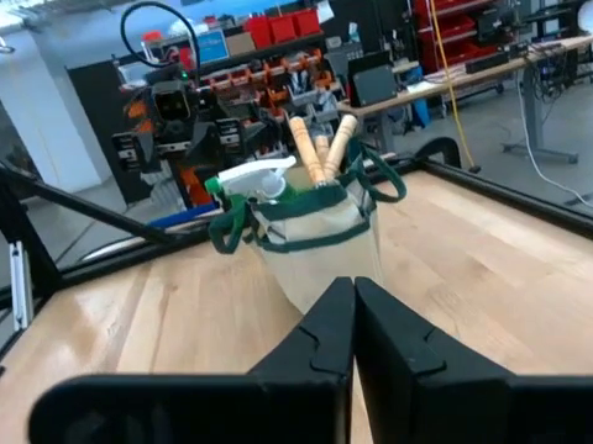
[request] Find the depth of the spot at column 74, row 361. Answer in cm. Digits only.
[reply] 49.0
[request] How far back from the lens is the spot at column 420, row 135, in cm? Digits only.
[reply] 447.0
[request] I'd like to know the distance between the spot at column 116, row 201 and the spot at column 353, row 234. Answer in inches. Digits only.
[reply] 202.8
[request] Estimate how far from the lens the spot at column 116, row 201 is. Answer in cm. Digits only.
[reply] 498.5
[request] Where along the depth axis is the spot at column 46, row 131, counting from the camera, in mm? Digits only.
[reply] 5264
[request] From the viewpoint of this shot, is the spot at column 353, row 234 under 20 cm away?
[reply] No
